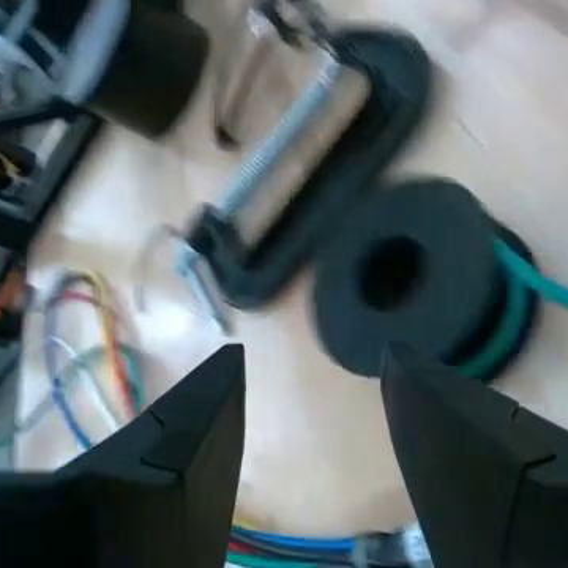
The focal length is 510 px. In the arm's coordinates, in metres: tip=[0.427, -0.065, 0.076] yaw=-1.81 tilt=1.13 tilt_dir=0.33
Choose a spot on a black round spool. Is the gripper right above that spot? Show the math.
Black round spool: at (412, 284)
Going straight down, the gripper lands at: (492, 424)
Error right in the picture ≈ -0.001 m
Error up in the picture ≈ 0.036 m
Picture right, in the arm's axes = (cos(yaw), sin(yaw)) = (cos(-1.81), sin(-1.81)) = (-0.237, -0.972)
Picture up, in the arm's axes = (-sin(yaw), cos(yaw)) = (0.972, -0.237)
Move = error right · picture right + error up · picture up = -0.001 · (-0.237, -0.972) + 0.036 · (0.972, -0.237) = (0.035, -0.008) m
Goal = tip + move = (0.427, -0.065) + (0.035, -0.008) = (0.462, -0.073) m
Length of the move = √(0.035² + (-0.008)²) = 0.036 m
Lined up (within 0.02 m)? 0.036 ≥ 0.02, so no
